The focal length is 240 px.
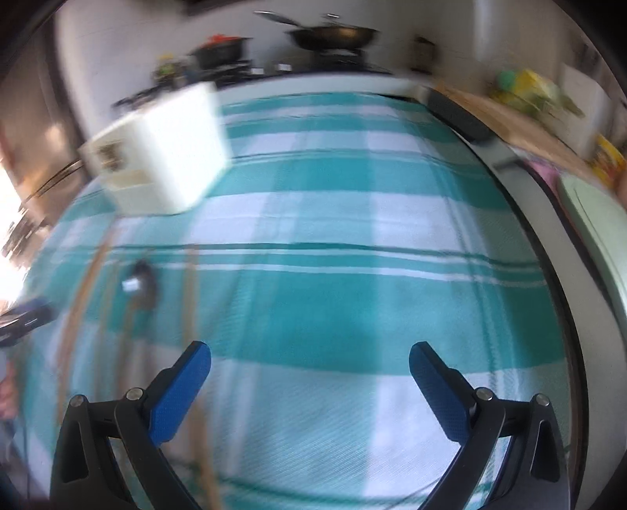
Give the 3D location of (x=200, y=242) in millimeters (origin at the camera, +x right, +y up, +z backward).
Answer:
(-103, 27, -210)

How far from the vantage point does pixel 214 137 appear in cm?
24.5

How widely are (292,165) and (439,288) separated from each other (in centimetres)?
21.8

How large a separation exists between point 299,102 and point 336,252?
1.558 ft

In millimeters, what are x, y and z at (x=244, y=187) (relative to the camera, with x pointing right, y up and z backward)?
(-74, 96, -258)

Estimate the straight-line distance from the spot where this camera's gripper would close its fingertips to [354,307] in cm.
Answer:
4.1

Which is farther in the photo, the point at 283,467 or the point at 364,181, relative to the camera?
the point at 364,181

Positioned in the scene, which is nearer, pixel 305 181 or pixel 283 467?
pixel 283 467

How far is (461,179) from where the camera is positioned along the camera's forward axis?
0.776ft

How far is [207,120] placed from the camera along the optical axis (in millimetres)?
223

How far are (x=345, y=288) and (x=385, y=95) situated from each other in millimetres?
593

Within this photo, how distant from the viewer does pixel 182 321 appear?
0.162 metres

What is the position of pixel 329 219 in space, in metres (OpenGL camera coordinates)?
(0.018, 0.045, -0.209)

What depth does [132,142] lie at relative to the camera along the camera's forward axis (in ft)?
0.535

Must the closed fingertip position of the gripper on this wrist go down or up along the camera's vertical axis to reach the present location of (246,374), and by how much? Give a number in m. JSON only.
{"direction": "down", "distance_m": 0.027}

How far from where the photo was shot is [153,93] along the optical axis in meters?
0.621

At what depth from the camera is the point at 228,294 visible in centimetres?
17.3

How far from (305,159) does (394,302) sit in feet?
0.699

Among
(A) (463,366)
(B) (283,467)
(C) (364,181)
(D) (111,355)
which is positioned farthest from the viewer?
(C) (364,181)

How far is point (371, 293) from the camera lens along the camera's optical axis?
0.528ft

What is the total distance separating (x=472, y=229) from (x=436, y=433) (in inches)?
7.00

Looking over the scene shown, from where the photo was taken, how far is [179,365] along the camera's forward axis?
82mm

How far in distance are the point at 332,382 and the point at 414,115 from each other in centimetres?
50.4

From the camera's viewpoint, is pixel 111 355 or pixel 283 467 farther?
pixel 111 355

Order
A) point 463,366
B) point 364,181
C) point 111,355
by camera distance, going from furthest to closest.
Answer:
point 364,181 > point 111,355 > point 463,366

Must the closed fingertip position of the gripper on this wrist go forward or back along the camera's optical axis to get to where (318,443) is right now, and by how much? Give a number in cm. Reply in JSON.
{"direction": "back", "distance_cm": 2.2}

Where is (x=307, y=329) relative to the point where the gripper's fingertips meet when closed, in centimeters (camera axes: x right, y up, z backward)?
(-0.2, -0.1, -2.1)
